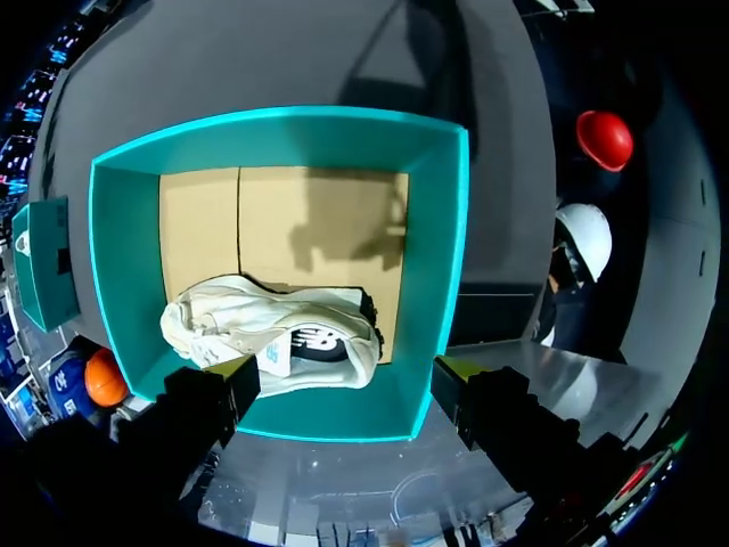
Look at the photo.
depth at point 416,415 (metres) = 0.207
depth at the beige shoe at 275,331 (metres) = 0.212
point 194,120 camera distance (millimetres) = 241
